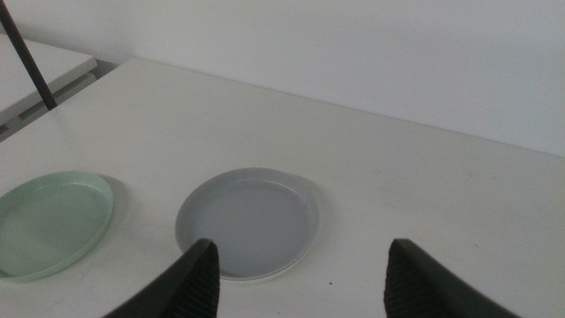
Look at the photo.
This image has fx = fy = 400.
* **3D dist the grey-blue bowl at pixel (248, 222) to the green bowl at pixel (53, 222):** 27.8cm
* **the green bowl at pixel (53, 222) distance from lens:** 56.3cm
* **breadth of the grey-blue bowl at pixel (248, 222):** 18.3cm
